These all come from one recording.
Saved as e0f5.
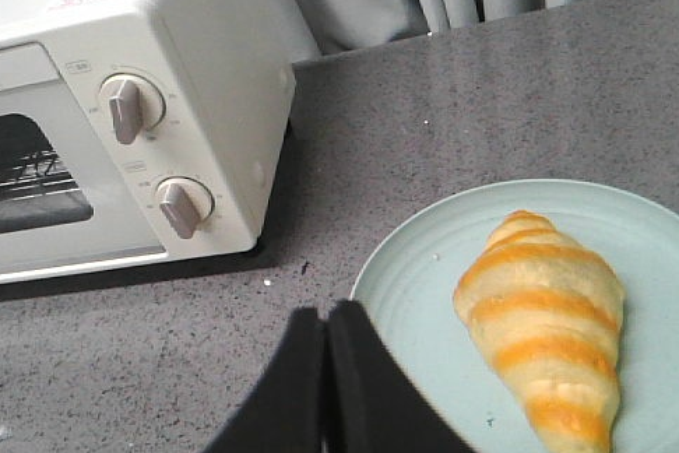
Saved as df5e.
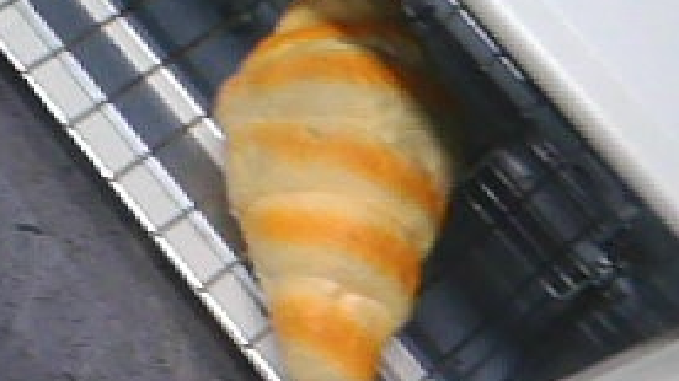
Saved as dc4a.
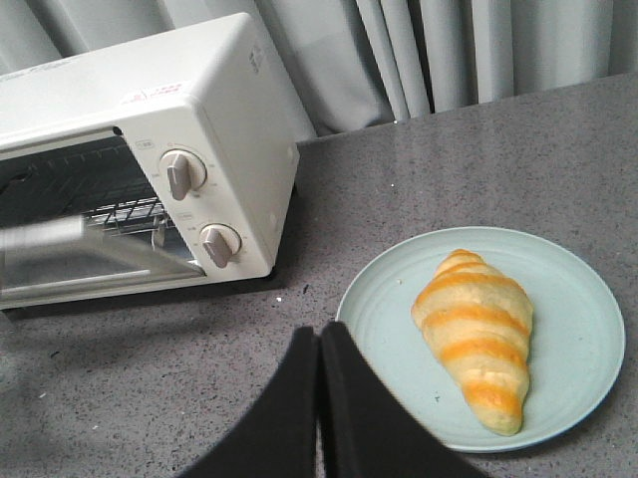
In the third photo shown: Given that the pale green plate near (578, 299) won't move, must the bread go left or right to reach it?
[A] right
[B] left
A
